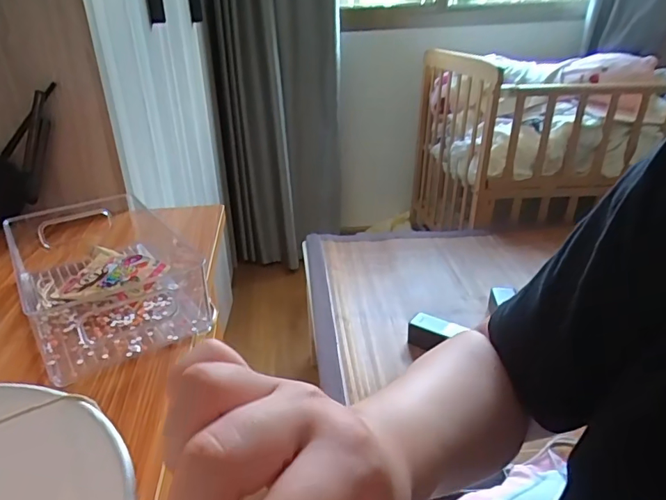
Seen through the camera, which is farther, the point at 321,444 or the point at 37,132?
the point at 37,132

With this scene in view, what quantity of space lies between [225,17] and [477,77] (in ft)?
2.823

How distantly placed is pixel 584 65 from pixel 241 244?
1.480 metres

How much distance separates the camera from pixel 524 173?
1569 mm

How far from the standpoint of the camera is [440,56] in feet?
6.744

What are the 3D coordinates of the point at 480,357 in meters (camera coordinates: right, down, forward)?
(0.109, 0.080, 0.358)

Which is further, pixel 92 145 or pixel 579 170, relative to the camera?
pixel 579 170

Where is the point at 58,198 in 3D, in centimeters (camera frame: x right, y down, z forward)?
(-42.3, -8.0, 70.9)

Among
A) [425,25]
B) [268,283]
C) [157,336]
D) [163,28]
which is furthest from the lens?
[425,25]

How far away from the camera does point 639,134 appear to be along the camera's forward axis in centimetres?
152.7

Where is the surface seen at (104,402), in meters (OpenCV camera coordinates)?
(-0.189, 0.125, 0.381)

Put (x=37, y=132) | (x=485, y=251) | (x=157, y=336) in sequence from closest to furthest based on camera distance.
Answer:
(x=157, y=336)
(x=37, y=132)
(x=485, y=251)

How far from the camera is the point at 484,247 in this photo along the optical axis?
56.17 inches

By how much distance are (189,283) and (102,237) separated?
0.590 ft

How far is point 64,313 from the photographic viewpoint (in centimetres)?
48.0

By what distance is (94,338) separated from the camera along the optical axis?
0.444 metres

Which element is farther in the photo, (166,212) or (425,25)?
(425,25)

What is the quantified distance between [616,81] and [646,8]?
566 mm

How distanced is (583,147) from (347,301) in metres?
0.974

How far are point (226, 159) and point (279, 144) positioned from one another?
21.8 centimetres

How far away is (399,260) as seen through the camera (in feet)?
4.391

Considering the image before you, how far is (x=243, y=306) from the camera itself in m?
1.814

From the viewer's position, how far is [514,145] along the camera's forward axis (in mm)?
1507
